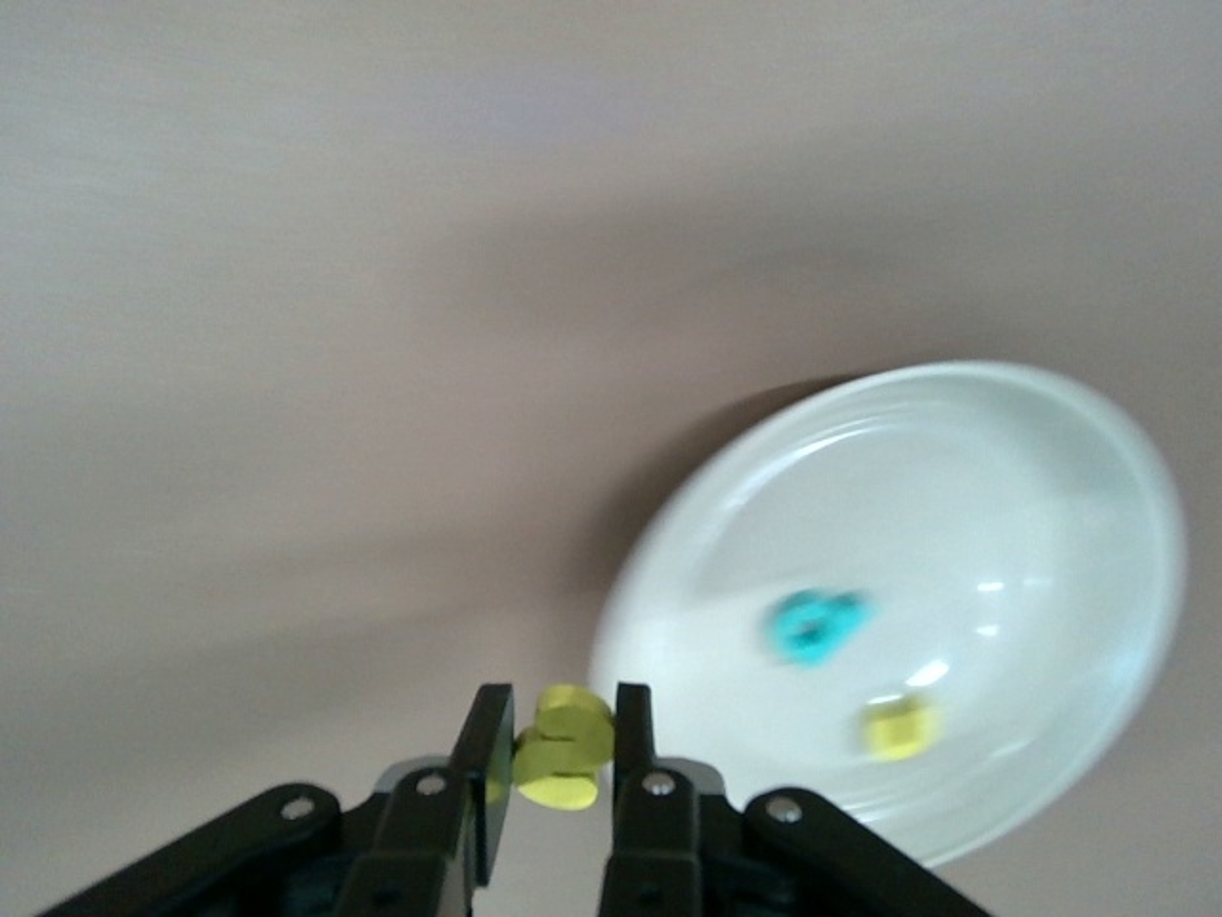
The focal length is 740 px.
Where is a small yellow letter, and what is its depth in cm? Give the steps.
Location: (564, 747)
Edges: (540, 805), (589, 690)
Size in pixels = √((589 − 540)² + (805 − 690)²) = 125 px
Actual size ≈ 2.6 cm
Distance from the camera = focal length × actual size / size in pixels = 740 × 2.6 / 125 = 15.4 cm
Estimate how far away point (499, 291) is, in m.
0.208
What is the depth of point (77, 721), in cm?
23.3
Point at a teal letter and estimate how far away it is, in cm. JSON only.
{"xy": [820, 623], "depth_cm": 25.1}
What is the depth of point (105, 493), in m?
0.210
